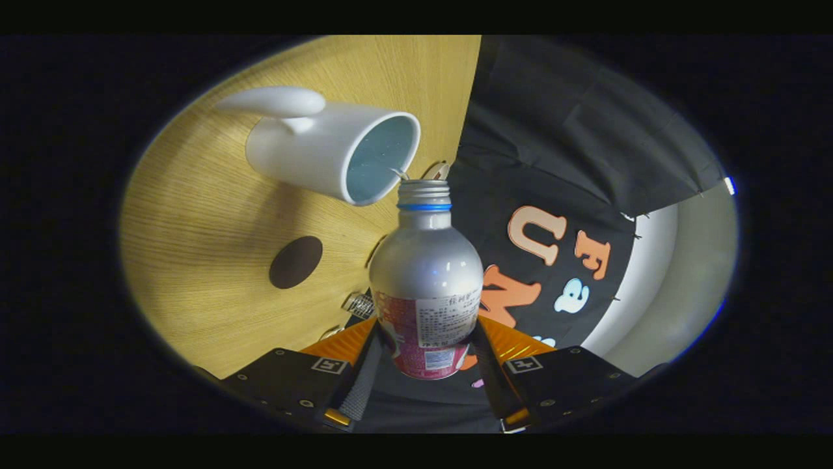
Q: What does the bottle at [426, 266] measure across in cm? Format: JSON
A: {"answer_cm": 6.0}
